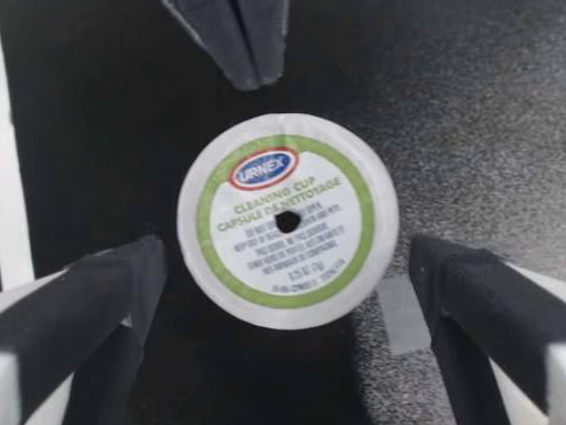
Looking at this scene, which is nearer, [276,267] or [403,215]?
[276,267]

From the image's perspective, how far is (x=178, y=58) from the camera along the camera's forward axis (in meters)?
0.202

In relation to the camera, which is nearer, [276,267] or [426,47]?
[276,267]

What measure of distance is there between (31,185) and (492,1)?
0.141 m

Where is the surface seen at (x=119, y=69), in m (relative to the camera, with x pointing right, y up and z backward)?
(-0.046, 0.041, -0.202)

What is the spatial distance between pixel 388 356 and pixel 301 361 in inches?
0.92

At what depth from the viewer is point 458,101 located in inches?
7.89

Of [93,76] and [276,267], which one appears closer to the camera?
[276,267]

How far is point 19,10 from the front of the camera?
0.675ft

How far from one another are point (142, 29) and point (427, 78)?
83mm

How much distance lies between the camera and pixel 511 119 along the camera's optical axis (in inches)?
7.84

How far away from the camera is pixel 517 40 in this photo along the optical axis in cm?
20.3

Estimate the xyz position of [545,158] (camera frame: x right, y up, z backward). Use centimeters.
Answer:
(7.3, 1.5, -19.7)

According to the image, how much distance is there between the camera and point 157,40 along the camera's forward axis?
20.4 cm

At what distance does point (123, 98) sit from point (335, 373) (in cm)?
9.6

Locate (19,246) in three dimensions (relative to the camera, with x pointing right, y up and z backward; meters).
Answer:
(-0.072, -0.009, -0.194)

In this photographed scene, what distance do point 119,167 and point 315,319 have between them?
0.075 m

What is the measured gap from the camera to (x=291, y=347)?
18.9 centimetres

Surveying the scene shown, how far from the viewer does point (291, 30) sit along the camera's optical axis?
0.205m

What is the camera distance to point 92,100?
0.201m

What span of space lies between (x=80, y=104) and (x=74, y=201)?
0.091ft
